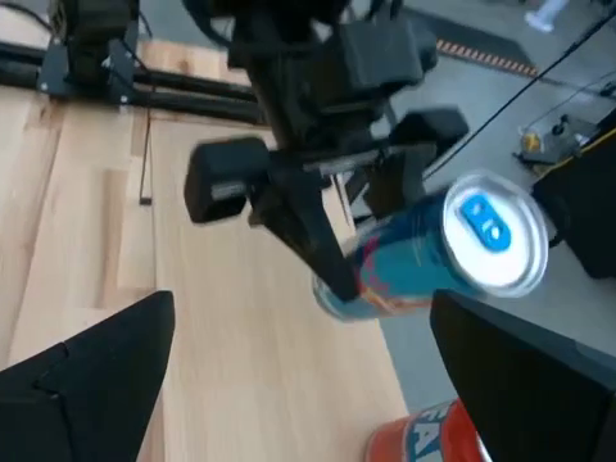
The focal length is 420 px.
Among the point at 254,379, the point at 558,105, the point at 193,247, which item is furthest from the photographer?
the point at 558,105

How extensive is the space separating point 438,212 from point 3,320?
436 mm

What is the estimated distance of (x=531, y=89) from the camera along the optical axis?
3.193 meters

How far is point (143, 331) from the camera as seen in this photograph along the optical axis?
3.25 inches

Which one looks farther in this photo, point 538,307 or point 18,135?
point 538,307

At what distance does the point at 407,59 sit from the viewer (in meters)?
0.218

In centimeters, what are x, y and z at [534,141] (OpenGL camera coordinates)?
(137.8, 54.5, -268.6)

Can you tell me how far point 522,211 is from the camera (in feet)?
0.616

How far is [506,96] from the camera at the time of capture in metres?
2.986

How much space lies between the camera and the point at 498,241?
0.179 metres

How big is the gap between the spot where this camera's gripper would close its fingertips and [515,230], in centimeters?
11.8

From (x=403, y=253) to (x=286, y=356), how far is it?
0.182 metres

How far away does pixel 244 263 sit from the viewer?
1.216 feet

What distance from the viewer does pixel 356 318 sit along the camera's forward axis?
0.852 ft

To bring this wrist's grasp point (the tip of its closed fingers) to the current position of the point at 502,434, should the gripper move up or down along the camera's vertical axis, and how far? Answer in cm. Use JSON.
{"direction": "down", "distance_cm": 2.0}

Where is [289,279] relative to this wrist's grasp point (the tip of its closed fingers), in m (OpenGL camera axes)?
(-0.018, -0.025, -0.270)

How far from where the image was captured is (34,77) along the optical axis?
555 mm

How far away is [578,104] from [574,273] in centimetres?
176.2

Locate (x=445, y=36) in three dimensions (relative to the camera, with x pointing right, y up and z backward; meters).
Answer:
(0.998, 1.418, -3.146)

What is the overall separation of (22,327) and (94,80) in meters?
0.362

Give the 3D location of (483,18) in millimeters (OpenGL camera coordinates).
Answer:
(1448, 1768, -3615)

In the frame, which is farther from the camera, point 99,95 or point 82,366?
point 99,95

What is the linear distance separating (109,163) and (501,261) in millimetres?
518

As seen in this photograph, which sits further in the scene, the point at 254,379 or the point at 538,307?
the point at 538,307

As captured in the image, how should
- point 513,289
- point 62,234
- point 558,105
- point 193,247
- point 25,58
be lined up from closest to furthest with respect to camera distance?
point 513,289 < point 193,247 < point 62,234 < point 25,58 < point 558,105

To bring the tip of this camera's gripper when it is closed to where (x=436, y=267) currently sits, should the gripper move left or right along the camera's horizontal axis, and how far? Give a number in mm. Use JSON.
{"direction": "right", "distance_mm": 53}

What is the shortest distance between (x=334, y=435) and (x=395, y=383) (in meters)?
0.075
